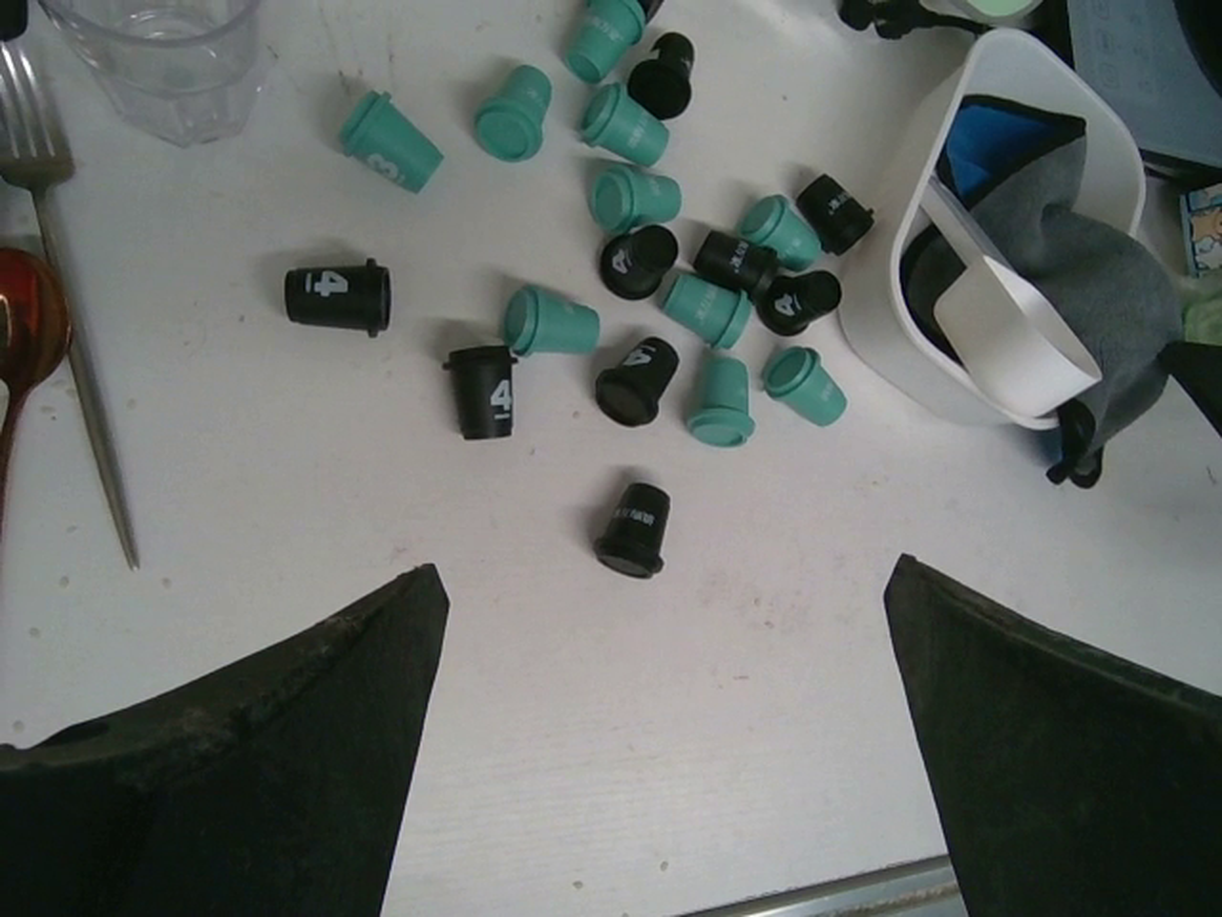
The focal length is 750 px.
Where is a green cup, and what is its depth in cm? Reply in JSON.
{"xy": [379, 138], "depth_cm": 35.1}
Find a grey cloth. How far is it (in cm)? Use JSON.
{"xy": [1114, 295], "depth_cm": 44.0}
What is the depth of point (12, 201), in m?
0.318
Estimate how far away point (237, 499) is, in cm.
33.8
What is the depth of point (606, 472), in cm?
40.4
